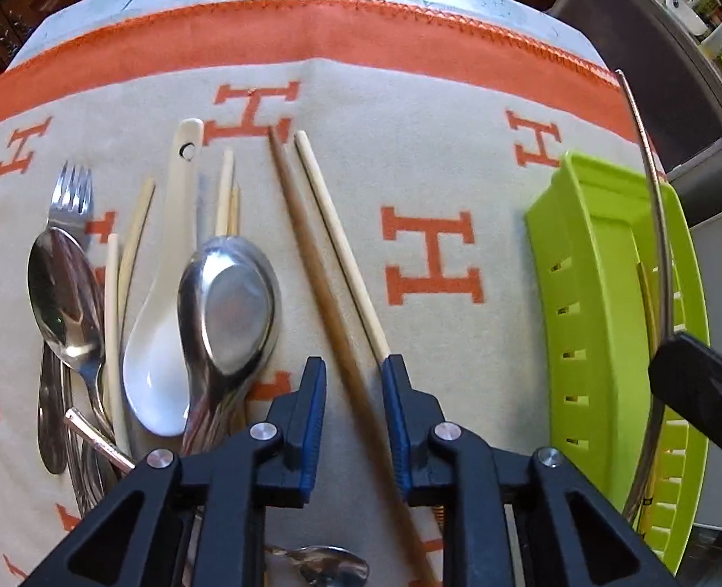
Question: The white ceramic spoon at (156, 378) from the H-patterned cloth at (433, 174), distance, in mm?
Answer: 150 mm

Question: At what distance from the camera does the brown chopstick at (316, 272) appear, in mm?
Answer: 133 mm

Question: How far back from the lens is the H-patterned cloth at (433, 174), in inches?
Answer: 6.1 in

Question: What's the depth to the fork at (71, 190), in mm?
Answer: 120 mm

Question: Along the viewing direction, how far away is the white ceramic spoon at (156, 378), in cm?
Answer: 10.8 cm

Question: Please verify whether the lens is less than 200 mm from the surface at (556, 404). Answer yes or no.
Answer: yes

